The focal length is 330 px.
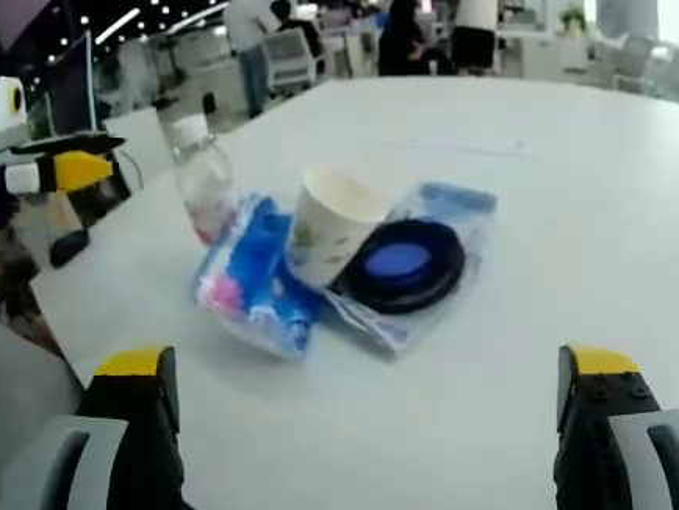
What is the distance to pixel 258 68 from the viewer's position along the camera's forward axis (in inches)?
121.49

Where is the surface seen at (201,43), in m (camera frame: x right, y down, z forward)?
(-2.497, -3.541, 4.522)

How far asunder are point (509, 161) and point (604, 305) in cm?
29.1

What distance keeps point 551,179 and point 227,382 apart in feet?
1.50

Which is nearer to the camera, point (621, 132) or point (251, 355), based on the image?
point (251, 355)

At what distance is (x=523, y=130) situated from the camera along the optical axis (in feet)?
1.72

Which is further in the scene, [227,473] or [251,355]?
[251,355]

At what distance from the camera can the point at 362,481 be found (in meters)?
0.17

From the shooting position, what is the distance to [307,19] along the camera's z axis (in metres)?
2.54

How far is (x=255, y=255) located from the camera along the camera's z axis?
0.892ft

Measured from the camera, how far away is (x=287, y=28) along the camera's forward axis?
2.58m

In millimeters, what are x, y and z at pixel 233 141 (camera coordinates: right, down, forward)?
(-260, -267, 743)

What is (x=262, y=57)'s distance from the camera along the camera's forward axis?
9.863 ft

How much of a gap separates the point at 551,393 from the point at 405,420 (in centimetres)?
10.4

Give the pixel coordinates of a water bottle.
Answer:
[204,179]

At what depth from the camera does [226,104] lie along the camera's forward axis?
4454mm

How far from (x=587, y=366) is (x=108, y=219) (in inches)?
28.16

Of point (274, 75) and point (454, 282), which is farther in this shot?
point (274, 75)

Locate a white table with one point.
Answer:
(639, 244)
